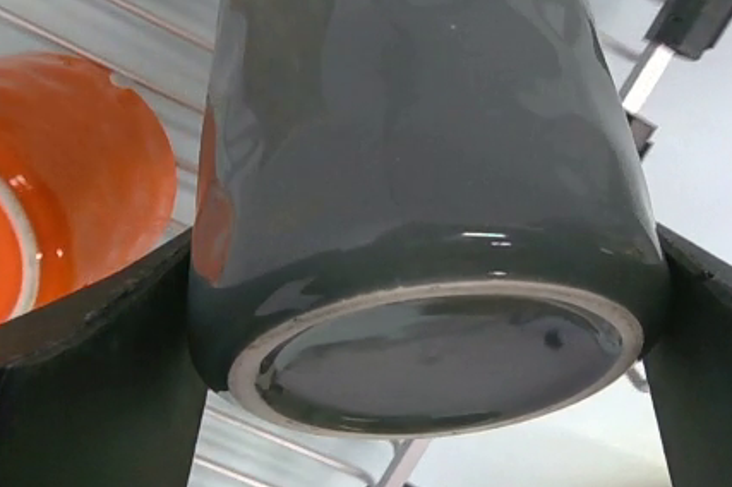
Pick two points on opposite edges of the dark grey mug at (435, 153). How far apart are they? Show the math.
True size: about 7.7 cm
Edges: (201, 153), (635, 153)
Size in the image = 635 - 201 = 434 px
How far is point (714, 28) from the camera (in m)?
0.212
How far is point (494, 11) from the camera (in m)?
0.117
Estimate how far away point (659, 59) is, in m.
0.229
